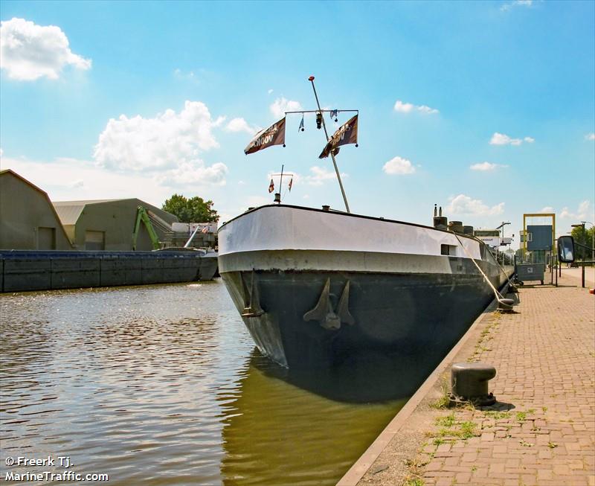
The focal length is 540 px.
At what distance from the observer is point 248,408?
7434 millimetres

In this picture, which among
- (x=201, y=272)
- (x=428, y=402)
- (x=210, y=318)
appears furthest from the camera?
(x=201, y=272)

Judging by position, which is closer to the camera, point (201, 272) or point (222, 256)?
point (222, 256)

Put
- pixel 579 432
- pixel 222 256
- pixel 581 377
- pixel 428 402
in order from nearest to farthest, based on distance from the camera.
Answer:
1. pixel 579 432
2. pixel 428 402
3. pixel 581 377
4. pixel 222 256

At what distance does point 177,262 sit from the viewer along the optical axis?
151 feet

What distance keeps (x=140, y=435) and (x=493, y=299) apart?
1256cm

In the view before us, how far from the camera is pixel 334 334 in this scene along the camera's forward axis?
825cm

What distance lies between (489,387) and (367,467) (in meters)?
2.69

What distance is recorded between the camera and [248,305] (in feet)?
29.0

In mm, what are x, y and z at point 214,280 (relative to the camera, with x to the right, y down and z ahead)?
(-7658, 3503, 49625)

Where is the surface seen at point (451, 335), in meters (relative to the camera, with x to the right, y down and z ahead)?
(3.19, 1.91, 11.12)

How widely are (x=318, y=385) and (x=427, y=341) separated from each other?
2.67m

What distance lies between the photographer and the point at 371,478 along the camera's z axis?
3.64m

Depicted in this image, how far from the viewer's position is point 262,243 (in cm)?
842

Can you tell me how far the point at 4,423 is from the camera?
265 inches

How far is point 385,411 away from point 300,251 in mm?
2536

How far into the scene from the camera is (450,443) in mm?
4219

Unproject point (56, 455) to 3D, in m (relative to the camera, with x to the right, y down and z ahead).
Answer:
(-2.57, 2.27, 5.73)

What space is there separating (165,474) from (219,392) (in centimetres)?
307

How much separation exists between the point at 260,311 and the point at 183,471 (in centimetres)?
342

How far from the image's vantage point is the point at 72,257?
3697cm

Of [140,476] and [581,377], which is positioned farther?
[581,377]

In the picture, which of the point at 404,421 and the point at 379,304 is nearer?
the point at 404,421
